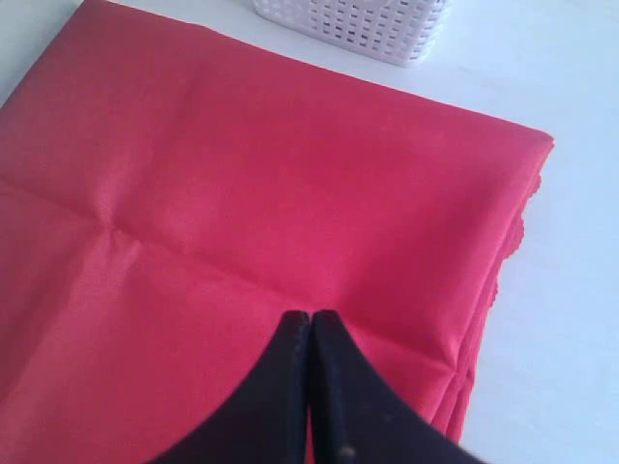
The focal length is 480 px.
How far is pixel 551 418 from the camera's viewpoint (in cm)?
24.4

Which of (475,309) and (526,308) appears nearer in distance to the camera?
(475,309)

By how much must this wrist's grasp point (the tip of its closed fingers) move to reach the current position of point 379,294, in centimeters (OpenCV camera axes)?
(3.8, 1.0, 12.8)

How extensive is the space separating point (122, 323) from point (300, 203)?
0.114 metres

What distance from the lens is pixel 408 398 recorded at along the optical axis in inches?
8.94

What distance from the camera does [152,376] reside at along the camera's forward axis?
0.788 ft

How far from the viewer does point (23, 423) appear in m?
0.231

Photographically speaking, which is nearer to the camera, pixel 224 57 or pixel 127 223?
pixel 127 223

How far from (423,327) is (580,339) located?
0.306ft

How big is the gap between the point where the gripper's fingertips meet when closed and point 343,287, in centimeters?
13.6

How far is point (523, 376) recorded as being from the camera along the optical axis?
0.823 ft

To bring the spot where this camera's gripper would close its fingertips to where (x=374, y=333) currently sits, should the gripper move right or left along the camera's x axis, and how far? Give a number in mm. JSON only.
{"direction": "right", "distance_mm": 35}

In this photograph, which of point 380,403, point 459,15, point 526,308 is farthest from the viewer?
point 459,15

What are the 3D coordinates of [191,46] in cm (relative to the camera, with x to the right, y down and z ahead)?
(-7.5, -10.8, 30.9)

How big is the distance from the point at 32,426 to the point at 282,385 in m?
0.210

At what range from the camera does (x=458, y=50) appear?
0.323 meters

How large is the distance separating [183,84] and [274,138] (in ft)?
0.226

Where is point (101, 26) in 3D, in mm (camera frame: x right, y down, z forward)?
(-135, -122, 314)

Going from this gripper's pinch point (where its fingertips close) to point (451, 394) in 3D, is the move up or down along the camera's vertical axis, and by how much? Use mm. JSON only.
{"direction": "down", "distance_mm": 55}

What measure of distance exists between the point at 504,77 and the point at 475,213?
121 millimetres

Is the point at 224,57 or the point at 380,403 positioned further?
the point at 224,57

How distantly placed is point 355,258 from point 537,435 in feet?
0.413

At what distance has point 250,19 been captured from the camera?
0.330 metres

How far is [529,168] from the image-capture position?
24.2 centimetres

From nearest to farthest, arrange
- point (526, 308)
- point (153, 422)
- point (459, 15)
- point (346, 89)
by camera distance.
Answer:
point (153, 422) → point (526, 308) → point (346, 89) → point (459, 15)

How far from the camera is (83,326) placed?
0.813 ft

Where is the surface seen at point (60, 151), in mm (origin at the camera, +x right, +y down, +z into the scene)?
(-145, -37, 282)
